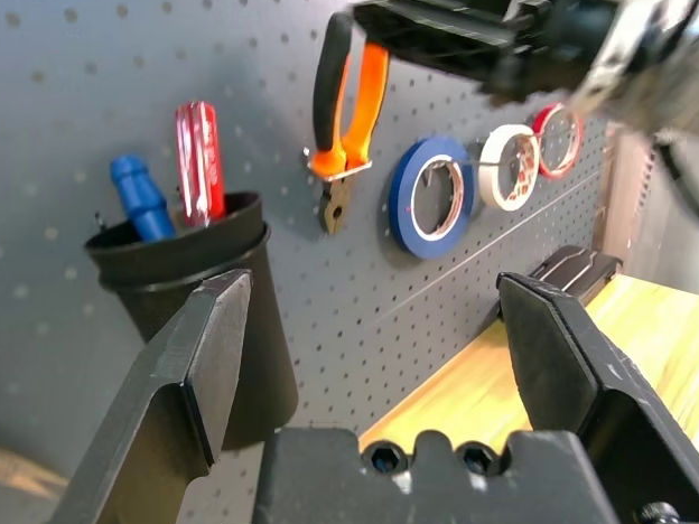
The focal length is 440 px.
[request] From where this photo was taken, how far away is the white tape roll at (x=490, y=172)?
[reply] The camera is separated from the white tape roll at (x=490, y=172) by 44.0 centimeters.
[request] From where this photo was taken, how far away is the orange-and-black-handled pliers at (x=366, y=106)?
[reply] The camera is separated from the orange-and-black-handled pliers at (x=366, y=106) by 30.4 centimeters.
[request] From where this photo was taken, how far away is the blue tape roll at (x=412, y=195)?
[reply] The camera is separated from the blue tape roll at (x=412, y=195) by 40.2 centimeters.
